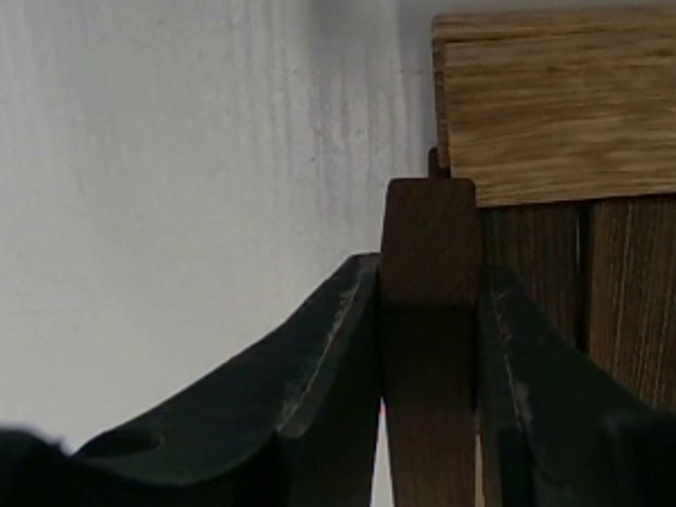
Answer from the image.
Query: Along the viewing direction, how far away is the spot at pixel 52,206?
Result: Somewhere near 21.3 cm.
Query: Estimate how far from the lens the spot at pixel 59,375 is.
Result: About 24.2 cm from the camera.
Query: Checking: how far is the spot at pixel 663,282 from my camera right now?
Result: The depth is 17.7 cm.
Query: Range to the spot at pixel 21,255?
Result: Somewhere near 22.2 cm.
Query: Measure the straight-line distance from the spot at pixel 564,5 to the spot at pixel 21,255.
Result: Somewhere around 13.9 cm.
